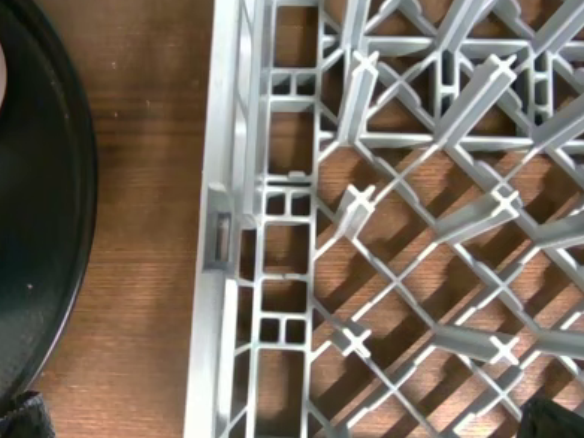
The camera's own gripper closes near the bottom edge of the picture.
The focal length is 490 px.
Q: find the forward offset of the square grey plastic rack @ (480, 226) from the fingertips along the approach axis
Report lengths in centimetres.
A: 11.2 centimetres
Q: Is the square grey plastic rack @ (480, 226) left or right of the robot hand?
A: Right
